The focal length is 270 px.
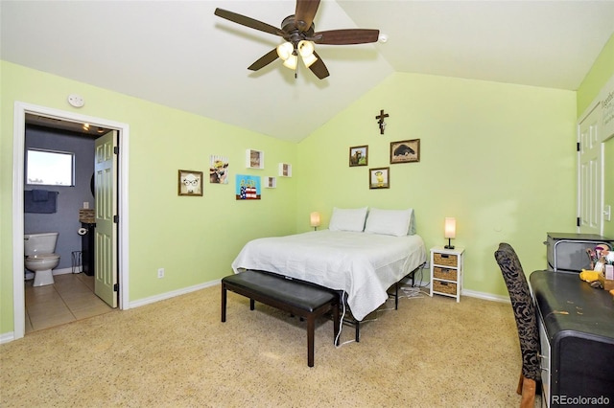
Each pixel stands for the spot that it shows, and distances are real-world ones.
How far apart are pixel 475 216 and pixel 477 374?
214cm

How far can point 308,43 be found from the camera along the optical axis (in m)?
2.10

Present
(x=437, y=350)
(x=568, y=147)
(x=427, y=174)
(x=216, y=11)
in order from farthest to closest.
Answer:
1. (x=427, y=174)
2. (x=568, y=147)
3. (x=437, y=350)
4. (x=216, y=11)

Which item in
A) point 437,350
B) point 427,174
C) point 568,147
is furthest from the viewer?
point 427,174

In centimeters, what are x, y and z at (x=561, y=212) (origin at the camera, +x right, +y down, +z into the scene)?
(286, 9, 305)

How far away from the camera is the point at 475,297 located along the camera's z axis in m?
3.49

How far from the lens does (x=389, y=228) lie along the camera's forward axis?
377 cm

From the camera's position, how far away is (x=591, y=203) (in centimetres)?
244

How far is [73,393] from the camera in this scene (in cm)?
176

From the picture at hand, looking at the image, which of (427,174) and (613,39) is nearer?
(613,39)

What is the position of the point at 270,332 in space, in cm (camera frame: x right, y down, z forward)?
(-35, 121, 255)

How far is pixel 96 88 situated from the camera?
9.23ft

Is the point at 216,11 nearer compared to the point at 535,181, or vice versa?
the point at 216,11

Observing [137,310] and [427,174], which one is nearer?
[137,310]

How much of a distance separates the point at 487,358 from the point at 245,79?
12.1 ft

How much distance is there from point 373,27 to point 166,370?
11.9 feet

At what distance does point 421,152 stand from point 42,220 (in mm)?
5976

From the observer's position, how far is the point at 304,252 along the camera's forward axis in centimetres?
268

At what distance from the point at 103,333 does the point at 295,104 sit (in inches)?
140

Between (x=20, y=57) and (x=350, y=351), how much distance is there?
12.3 ft

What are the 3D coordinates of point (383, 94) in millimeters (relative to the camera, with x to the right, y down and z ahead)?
(1183, -1704, 4211)

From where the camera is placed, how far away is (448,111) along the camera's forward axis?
12.0ft

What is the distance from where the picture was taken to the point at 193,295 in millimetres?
3533
